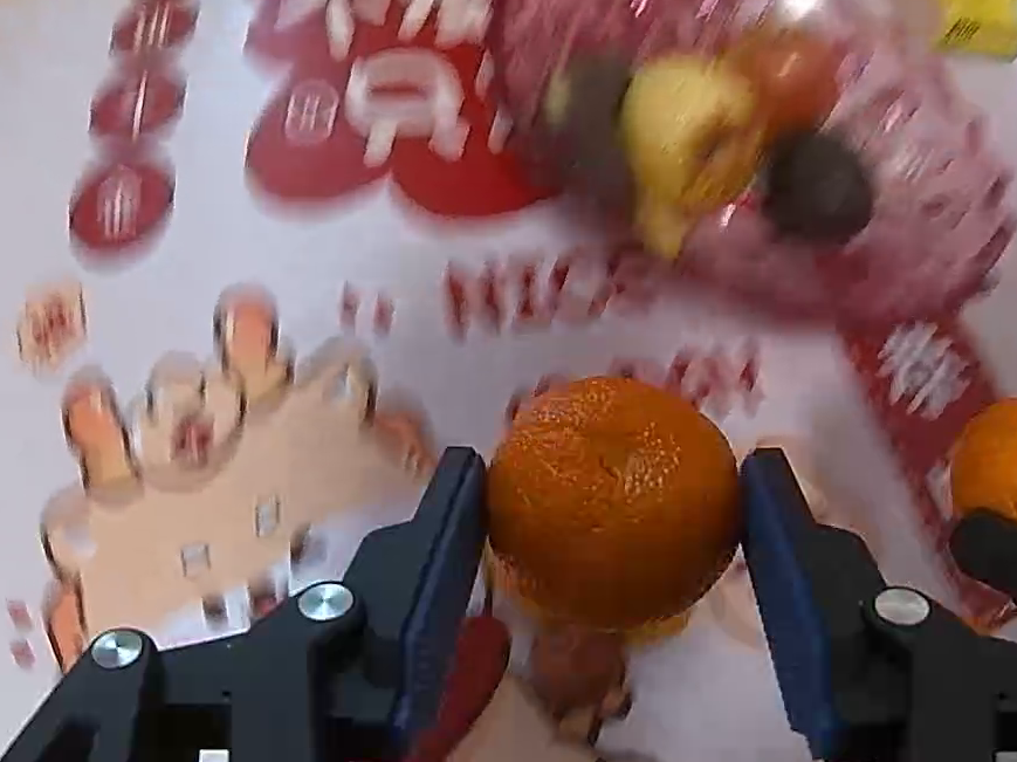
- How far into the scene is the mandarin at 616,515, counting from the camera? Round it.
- 4 in
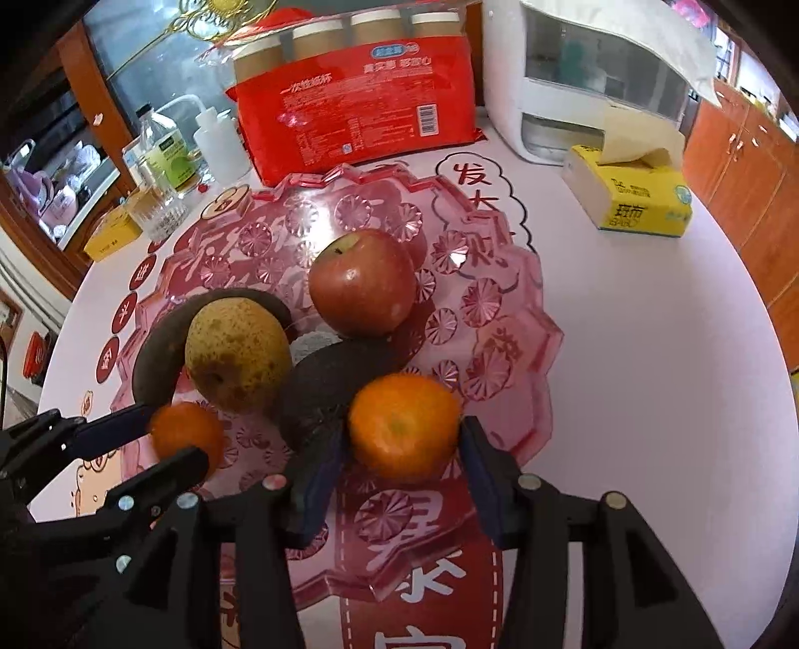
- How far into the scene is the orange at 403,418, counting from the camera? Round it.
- 4 in
